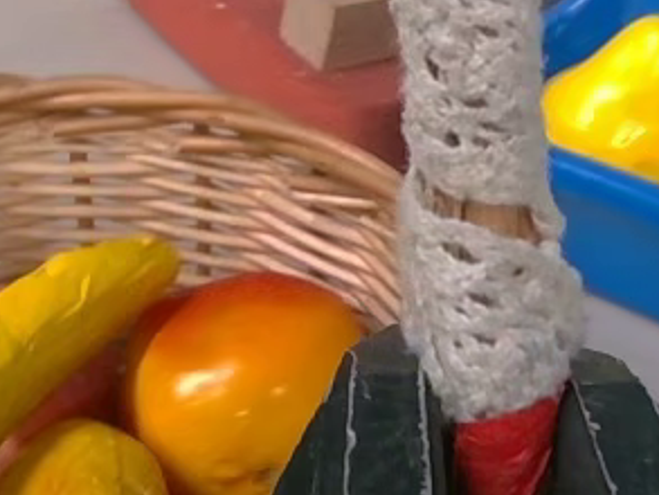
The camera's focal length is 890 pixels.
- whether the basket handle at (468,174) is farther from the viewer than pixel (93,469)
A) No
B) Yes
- A
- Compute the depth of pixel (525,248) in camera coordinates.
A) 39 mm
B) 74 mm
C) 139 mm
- B
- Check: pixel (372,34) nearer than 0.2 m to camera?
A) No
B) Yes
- A
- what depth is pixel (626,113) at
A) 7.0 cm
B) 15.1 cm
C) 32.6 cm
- C
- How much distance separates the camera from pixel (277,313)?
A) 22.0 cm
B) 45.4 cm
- A
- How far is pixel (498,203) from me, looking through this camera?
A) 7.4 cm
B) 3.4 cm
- A
